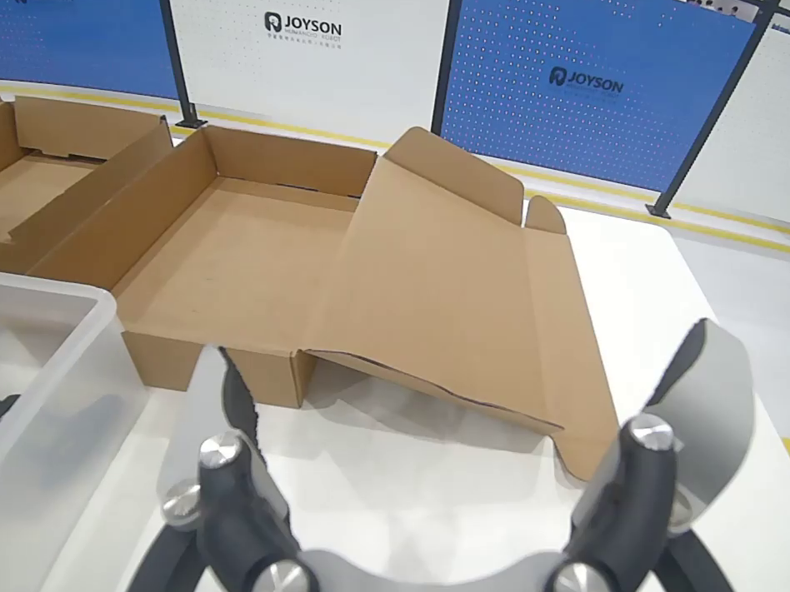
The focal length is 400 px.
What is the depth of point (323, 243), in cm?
44.7
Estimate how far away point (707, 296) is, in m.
1.811
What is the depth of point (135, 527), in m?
0.236
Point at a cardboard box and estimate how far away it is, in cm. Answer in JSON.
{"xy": [249, 246], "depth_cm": 42.5}
